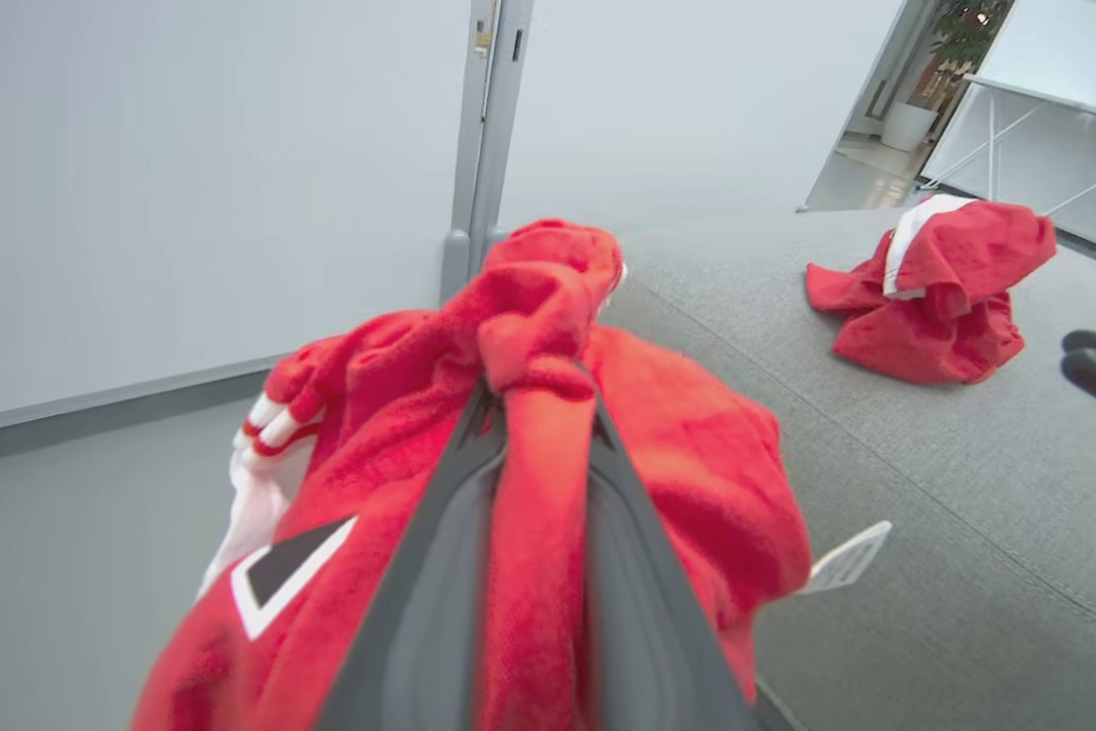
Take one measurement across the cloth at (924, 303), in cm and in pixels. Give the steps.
Physical size ~ 14.3 cm
Edge pixels: (913, 382), (940, 195)
Size in pixels = sqrt((940 - 913)**2 + (382 - 195)**2) = 189 px
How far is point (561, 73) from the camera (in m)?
0.669
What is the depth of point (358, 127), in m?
0.566
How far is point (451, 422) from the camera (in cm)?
9.1
